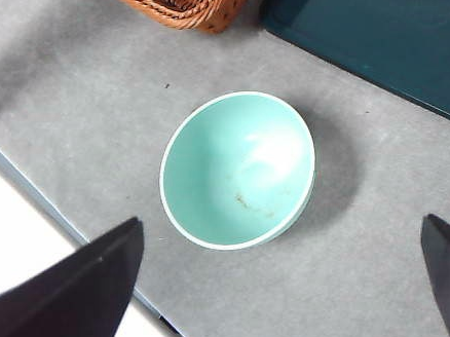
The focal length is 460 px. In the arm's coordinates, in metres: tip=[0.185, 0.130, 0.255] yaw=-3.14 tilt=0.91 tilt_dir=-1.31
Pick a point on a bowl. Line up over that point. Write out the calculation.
Bowl: pixel (238, 161)
Going straight down, the gripper lands at: (386, 317)
Error right in the picture ≈ -0.111 m
Error up in the picture ≈ 0.124 m
Picture right, in the arm's axes = (cos(yaw), sin(yaw)) = (cos(-3.14), sin(-3.14)) = (-1.000, -0.002)
Picture up, in the arm's axes = (-sin(yaw), cos(yaw)) = (0.002, -1.000)
Move = error right × picture right + error up × picture up = -0.111 × (-1.000, -0.002) + 0.124 × (0.002, -1.000) = (0.111, -0.124) m
New position = tip + move = (0.185, 0.130) + (0.111, -0.124) = (0.296, 0.006) m
Length of the move = √(0.111² + (-0.124)²) = 0.166 m
Lined up already (within 0.02 m)? 0.166 ≥ 0.02, so no
